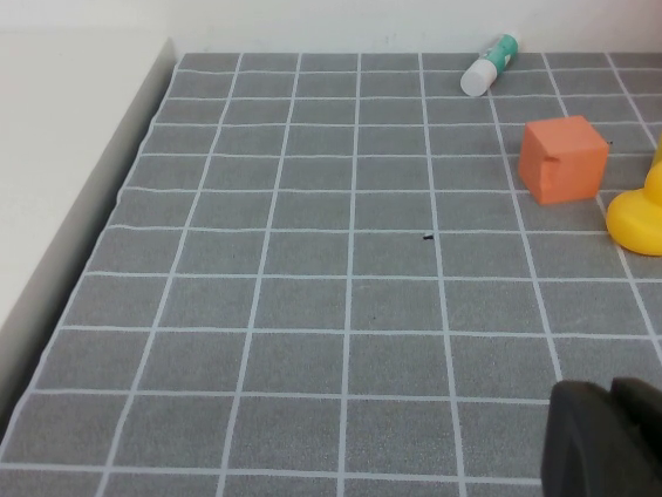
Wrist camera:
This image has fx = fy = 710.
more distant: point (241, 224) or point (604, 342): point (241, 224)
viewer distance to point (315, 269) (cm): 41
real distance point (241, 224) to point (604, 342) (cm): 22
point (486, 366) → point (315, 269) length (cm): 11
point (298, 73) range from camera (cm): 61
depth to point (615, 417) (cm): 10
d(point (309, 277), point (615, 417)) (cm): 32
farther from lens, point (486, 366) or point (309, 277): point (309, 277)
